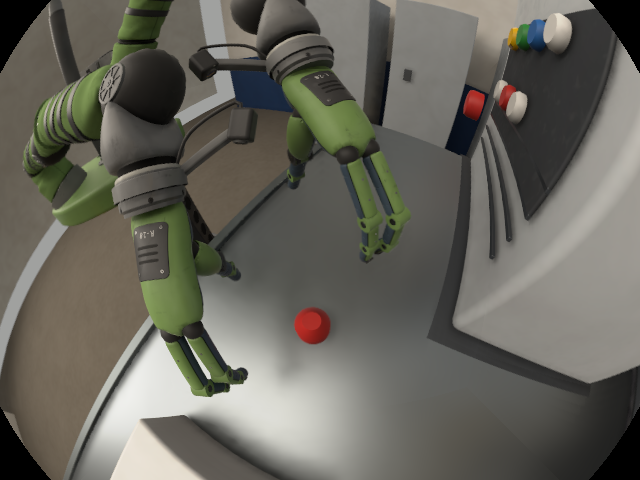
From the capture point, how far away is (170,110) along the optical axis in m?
0.119

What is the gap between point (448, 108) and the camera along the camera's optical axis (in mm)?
1282

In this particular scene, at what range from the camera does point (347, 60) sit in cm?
139.4

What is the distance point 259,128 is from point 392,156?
100.47 inches

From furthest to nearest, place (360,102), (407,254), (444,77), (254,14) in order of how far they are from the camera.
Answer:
(360,102) > (444,77) > (407,254) > (254,14)

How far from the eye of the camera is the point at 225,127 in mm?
2771

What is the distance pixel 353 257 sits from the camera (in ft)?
1.488

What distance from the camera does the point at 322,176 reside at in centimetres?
61.4

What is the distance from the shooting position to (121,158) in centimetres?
9.3

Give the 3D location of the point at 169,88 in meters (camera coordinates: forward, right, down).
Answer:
(0.103, -0.109, -0.110)

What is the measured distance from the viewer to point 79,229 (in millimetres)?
1696

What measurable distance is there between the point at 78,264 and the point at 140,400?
2.673 metres

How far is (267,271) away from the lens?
0.437 metres

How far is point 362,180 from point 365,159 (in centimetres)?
1.9

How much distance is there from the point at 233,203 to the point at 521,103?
190.6cm

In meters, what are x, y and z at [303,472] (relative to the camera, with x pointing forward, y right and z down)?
(0.208, -0.027, 0.381)

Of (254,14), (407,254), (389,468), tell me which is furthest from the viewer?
(407,254)

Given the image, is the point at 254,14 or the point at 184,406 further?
the point at 184,406

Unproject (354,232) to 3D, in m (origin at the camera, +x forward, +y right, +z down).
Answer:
(0.492, 0.079, -0.017)

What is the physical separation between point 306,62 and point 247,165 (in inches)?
86.09

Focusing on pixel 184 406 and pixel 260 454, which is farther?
pixel 184 406

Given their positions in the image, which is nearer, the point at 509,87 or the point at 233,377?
the point at 233,377

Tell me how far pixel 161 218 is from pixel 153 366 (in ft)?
1.316
